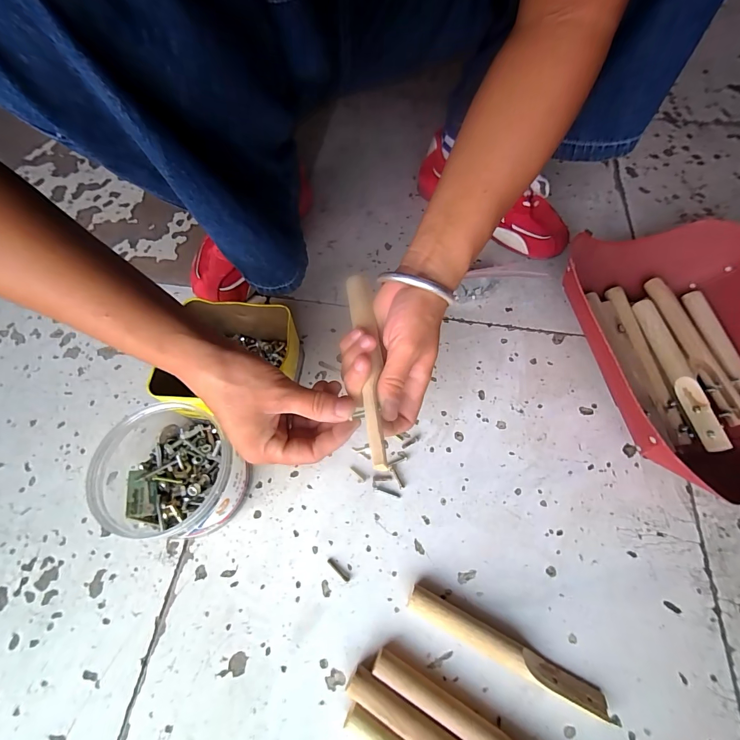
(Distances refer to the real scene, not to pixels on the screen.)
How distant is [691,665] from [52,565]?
592mm

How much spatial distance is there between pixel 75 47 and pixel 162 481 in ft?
1.08

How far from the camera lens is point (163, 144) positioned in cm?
19.7

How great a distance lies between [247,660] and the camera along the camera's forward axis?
315 mm

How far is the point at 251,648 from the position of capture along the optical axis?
319 mm

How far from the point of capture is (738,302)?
0.42 meters

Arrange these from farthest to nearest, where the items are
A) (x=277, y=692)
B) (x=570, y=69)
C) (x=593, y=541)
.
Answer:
(x=593, y=541) → (x=277, y=692) → (x=570, y=69)

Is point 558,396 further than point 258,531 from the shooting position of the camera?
Yes

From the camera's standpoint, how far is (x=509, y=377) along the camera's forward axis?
43.2 centimetres

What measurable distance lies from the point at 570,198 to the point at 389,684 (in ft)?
2.23

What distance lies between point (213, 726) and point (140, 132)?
0.43m

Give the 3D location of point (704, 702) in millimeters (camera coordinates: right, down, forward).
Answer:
(282, 280, 303)

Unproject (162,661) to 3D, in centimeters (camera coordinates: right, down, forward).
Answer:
(-18.1, 25.5, 31.4)

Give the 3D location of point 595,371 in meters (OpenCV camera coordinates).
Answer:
(0.273, 0.001, 0.435)

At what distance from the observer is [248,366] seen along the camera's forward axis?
24.4cm

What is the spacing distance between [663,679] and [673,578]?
8.3cm

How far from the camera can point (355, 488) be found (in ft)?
1.24

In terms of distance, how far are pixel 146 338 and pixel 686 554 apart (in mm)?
508

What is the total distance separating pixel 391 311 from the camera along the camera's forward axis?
0.28 m

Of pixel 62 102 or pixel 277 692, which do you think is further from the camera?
pixel 277 692

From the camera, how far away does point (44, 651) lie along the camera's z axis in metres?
0.32

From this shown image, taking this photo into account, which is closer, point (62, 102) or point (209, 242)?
point (62, 102)

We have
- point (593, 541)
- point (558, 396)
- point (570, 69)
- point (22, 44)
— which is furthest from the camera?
point (558, 396)
